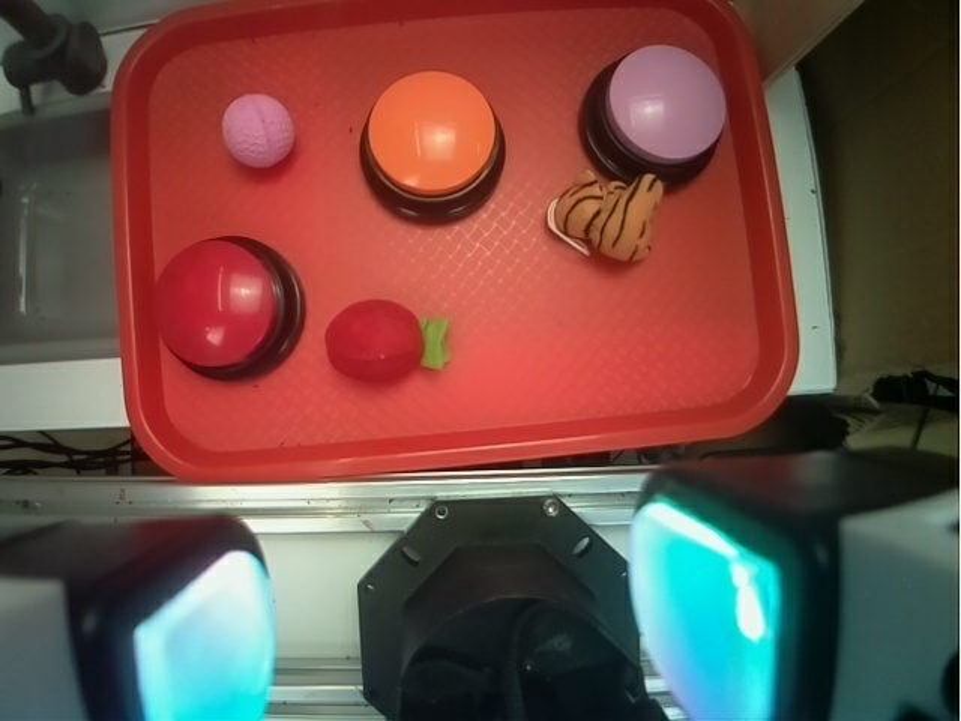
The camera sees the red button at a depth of 10.4 inches.
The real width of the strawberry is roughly 1.7 inches.
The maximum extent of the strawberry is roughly 2.6 inches.
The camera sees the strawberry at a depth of 10.3 inches.
